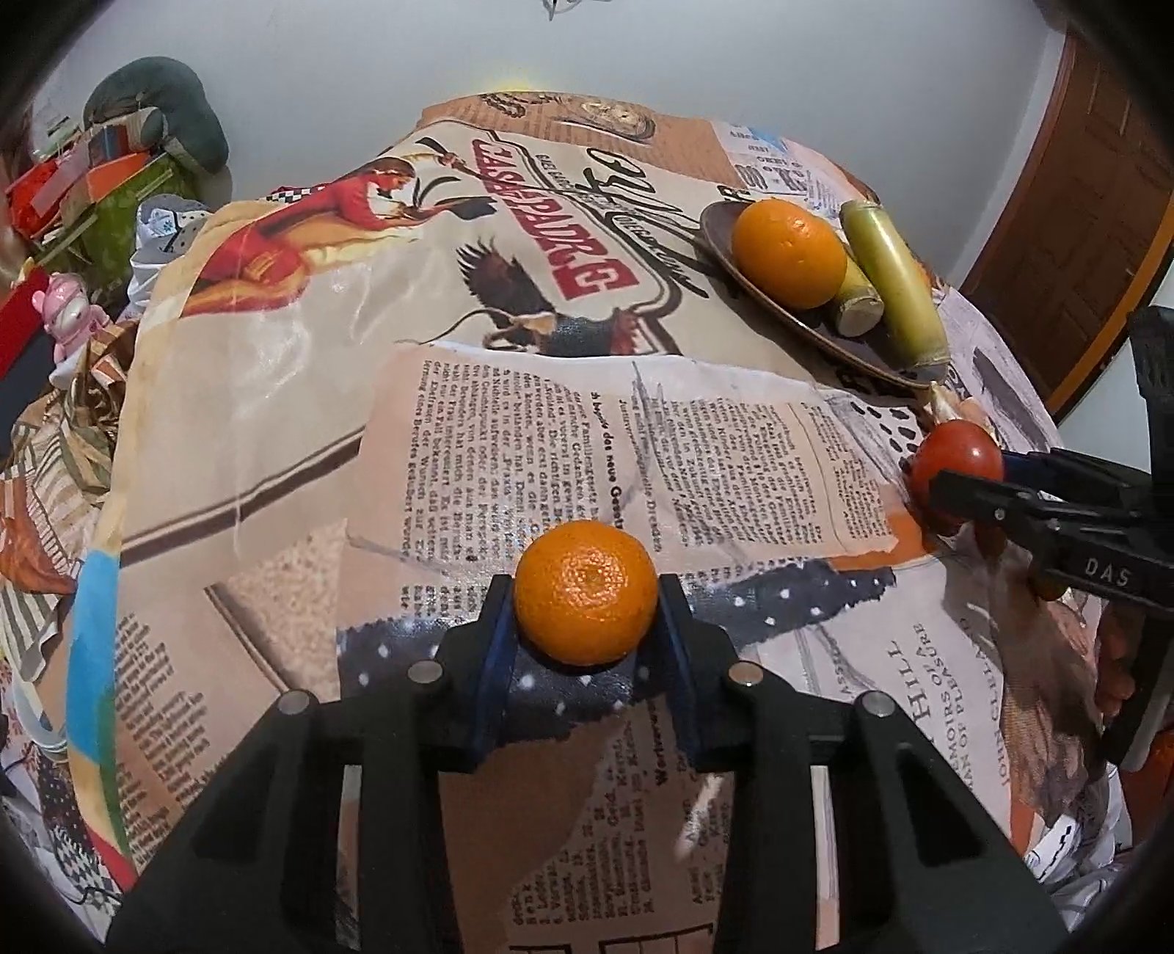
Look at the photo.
### Packing a shelf left to right in the order shown in the photo, does the tomato at (955,445) go in after or before the small dimpled orange mandarin at (585,581)?
after

### When painting this scene from back to front, would the tomato at (955,445) be painted after the small dimpled orange mandarin at (585,581)?
no

### Would the part of the dark plate at (874,352) be in the half of this photo touching the neighbouring image if the neighbour went on the right?
yes

### Would a block dropped immediately to the image-right of the tomato at (955,445) crowd the space between the tomato at (955,445) and the small dimpled orange mandarin at (585,581)?
no

